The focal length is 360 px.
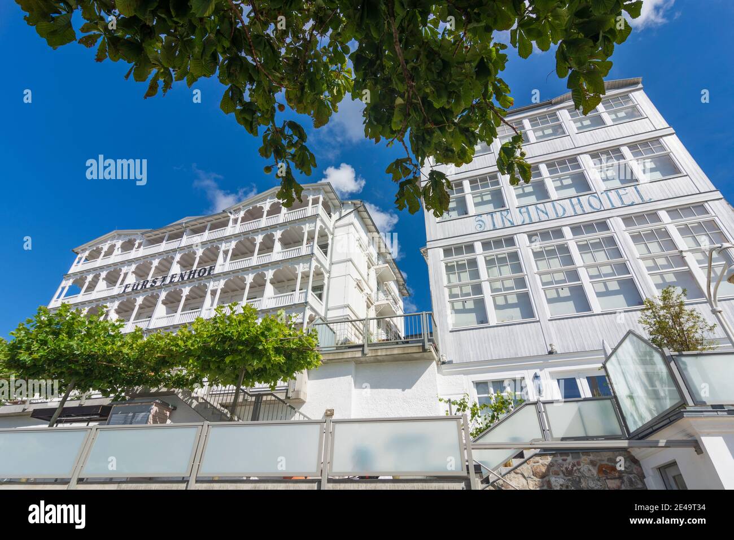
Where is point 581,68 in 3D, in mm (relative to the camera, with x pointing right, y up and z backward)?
(1414, 1329, -2373)

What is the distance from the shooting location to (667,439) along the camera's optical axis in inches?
201

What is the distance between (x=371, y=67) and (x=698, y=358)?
5.81m

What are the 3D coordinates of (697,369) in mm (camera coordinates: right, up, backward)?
(4551, -1372, -4949)

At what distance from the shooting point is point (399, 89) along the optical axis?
291 centimetres

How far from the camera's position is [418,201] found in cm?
353

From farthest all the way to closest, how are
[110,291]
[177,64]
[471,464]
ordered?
[110,291] > [471,464] > [177,64]

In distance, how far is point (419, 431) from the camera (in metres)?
4.89

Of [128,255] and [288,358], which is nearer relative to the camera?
[288,358]

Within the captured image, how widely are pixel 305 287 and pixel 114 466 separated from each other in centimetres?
1881

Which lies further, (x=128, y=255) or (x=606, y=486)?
(x=128, y=255)

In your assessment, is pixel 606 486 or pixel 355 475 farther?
pixel 606 486

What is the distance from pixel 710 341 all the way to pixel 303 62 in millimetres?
10792

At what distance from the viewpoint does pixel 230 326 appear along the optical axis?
925 centimetres

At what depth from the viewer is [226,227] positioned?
27.3 m

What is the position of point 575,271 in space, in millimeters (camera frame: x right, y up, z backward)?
(6614, -63, -11398)

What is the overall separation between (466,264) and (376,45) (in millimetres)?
10582

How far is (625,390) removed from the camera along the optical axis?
645cm

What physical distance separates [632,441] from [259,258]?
22.0 meters

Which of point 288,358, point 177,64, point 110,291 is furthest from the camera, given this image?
point 110,291

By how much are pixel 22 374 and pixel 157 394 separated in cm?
381

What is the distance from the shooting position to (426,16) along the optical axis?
2.49m

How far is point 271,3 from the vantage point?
7.77 ft
